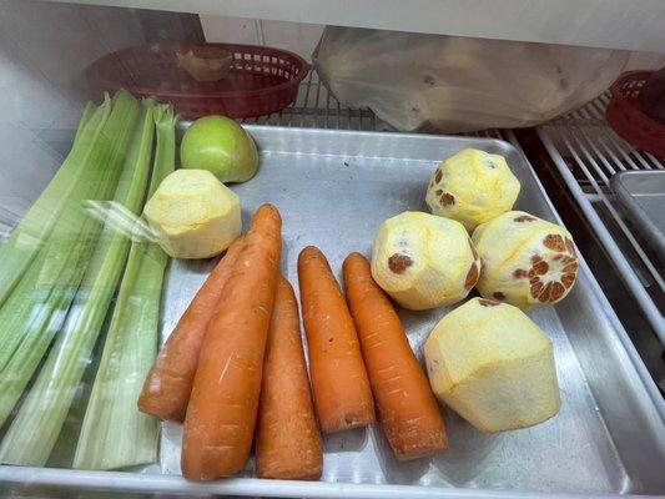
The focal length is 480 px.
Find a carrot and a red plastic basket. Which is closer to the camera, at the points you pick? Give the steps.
Carrot: pixel (233, 359), depth ≈ 33.2 cm
Red plastic basket: pixel (202, 99), depth ≈ 50.9 cm
Compare the depths: 33.2 < 50.9
Answer: carrot
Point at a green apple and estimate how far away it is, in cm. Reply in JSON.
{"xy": [220, 149], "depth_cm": 46.6}
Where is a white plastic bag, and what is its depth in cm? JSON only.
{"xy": [461, 79], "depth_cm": 48.8}
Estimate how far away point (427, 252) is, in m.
0.368
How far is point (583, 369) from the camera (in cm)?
38.5
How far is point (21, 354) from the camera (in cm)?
33.2
